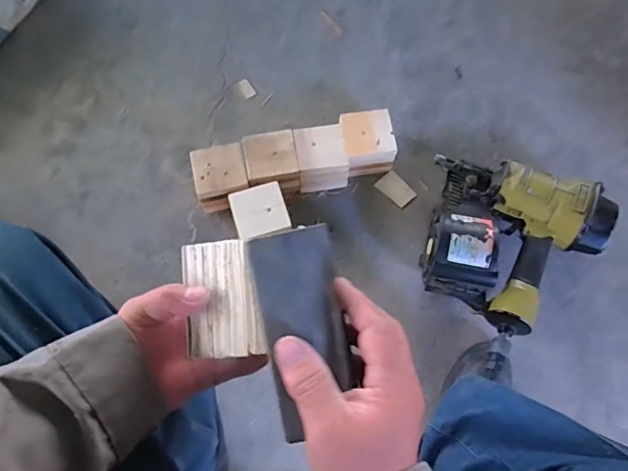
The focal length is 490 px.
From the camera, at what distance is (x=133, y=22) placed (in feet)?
3.625

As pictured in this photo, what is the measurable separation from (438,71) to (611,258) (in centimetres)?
51.2

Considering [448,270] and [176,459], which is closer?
[176,459]

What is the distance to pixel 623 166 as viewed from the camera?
937mm

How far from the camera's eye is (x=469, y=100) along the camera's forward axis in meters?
1.021

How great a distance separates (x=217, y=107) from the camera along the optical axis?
40.06 inches

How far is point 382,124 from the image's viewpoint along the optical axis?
35.20 inches

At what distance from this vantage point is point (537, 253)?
2.593 feet

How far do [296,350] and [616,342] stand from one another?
2.354 ft

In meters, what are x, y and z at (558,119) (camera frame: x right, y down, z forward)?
(0.487, -0.231, 0.969)

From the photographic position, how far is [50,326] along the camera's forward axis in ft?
1.332

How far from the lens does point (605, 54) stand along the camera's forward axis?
1.037 m

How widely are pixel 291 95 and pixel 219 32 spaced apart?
0.794 feet

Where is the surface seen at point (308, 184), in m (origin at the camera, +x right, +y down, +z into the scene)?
(-0.009, -0.094, 0.903)

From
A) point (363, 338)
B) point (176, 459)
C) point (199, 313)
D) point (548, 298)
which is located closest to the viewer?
point (363, 338)

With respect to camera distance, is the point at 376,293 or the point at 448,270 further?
the point at 376,293

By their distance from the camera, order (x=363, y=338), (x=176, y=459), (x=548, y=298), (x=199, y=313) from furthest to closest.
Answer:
(x=548, y=298)
(x=176, y=459)
(x=199, y=313)
(x=363, y=338)

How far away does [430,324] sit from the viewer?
2.660 ft

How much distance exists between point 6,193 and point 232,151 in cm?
46.3

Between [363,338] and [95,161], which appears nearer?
[363,338]

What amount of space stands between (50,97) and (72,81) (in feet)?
0.189

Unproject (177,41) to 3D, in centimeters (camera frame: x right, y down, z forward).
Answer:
(-30.3, -43.2, 108.0)

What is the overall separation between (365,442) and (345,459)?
1.5 cm
